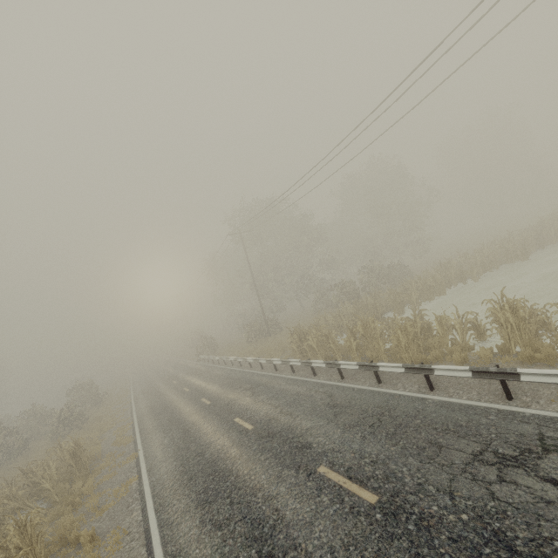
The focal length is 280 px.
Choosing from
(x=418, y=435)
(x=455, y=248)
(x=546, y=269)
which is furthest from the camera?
(x=455, y=248)

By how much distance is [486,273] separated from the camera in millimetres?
21031

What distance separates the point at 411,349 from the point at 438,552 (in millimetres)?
7025

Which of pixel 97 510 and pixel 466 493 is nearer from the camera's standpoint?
pixel 466 493

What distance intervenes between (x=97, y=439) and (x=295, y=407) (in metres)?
14.4

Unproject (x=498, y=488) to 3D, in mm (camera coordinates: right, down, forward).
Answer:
(3546, 3391, 4512)

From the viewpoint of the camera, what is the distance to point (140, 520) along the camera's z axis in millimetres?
7887

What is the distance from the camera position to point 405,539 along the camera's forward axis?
14.1ft

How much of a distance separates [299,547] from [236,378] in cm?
1376

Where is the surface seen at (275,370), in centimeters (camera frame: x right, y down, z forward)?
(-24, 568, 1741)

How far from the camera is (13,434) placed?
808 inches

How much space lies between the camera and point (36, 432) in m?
25.5

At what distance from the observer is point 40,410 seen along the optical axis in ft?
87.1

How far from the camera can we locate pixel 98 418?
880 inches

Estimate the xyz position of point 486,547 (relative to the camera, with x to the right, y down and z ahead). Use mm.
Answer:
(2814, 3655, 3791)

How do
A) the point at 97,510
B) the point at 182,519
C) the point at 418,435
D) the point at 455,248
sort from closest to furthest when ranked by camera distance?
1. the point at 418,435
2. the point at 182,519
3. the point at 97,510
4. the point at 455,248

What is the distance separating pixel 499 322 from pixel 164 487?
11.8m

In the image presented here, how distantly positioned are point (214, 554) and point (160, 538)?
2062 mm

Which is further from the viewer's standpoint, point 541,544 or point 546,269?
point 546,269

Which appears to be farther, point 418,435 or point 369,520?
point 418,435

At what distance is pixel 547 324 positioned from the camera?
30.9 ft
